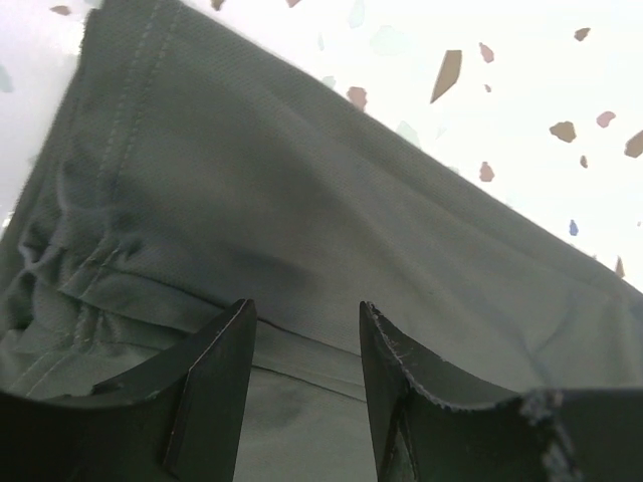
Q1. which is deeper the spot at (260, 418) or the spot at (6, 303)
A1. In this photo, of the spot at (260, 418) and the spot at (6, 303), the more distant one is the spot at (260, 418).

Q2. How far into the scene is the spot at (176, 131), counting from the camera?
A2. The z-distance from the camera to the spot at (176, 131) is 15.0 centimeters.

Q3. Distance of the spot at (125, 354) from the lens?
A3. In camera coordinates, the spot at (125, 354) has a depth of 15.0 centimeters.

